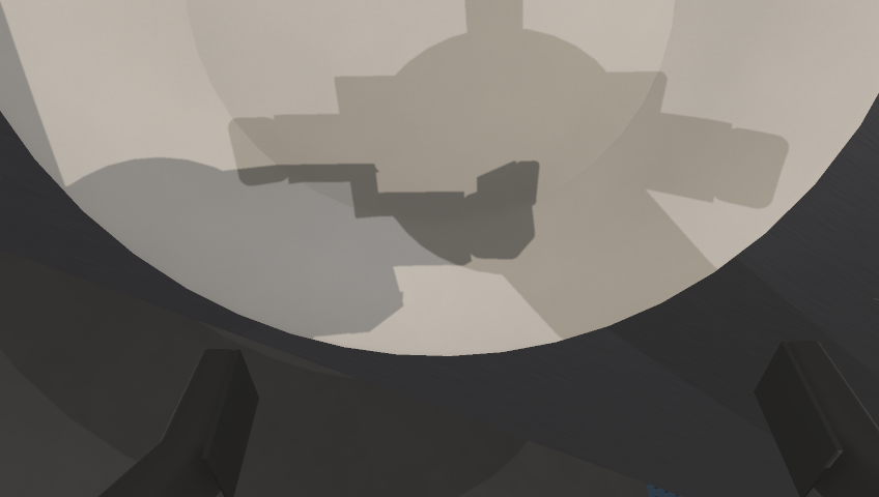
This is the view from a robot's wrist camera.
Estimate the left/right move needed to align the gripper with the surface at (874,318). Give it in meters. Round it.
right by 0.16 m
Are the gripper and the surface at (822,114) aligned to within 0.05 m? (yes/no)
no
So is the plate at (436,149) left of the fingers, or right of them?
left
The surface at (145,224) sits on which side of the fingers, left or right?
left
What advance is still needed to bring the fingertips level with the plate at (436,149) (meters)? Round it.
0.09 m
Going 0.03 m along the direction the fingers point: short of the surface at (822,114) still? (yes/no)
yes
